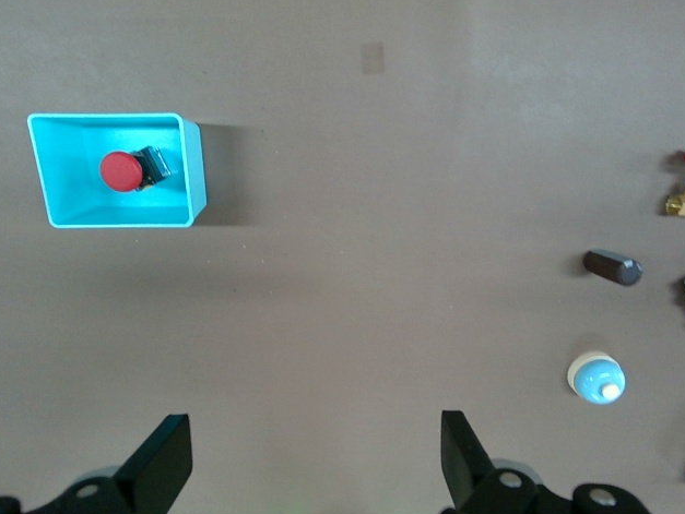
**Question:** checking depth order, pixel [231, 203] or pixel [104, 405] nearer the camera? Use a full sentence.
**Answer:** Between pixel [231, 203] and pixel [104, 405], the lens is nearest to pixel [231, 203].

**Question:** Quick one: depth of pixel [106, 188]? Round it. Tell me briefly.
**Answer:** In camera coordinates, pixel [106, 188] has a depth of 19 inches.

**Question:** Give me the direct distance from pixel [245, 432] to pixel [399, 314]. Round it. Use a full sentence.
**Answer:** The real-world distance between pixel [245, 432] and pixel [399, 314] is approximately 11 inches.

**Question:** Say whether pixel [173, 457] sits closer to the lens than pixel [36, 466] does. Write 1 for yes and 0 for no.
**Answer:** 1

